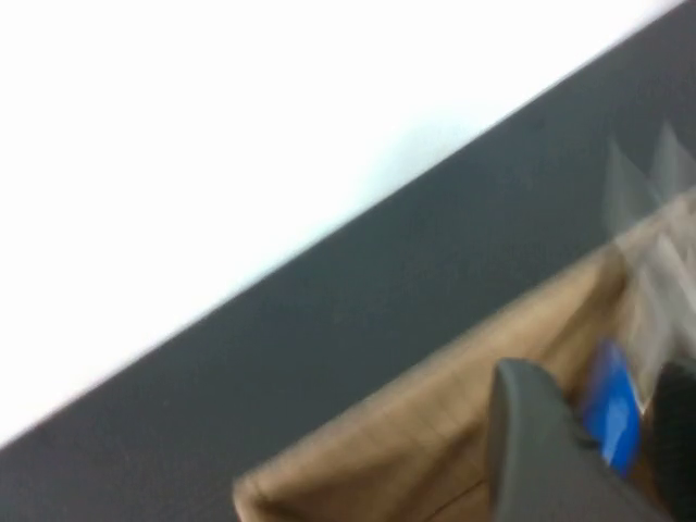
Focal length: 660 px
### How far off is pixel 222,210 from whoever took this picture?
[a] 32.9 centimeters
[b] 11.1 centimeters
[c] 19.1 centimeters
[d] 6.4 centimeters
a

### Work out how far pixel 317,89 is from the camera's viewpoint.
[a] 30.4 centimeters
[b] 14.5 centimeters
a

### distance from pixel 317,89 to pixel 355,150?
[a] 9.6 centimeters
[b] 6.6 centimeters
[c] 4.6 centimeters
c

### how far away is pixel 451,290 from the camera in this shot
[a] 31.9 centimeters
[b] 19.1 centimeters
a

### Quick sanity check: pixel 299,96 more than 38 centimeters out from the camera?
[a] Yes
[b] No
b

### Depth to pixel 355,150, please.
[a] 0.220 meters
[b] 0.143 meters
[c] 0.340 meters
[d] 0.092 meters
c

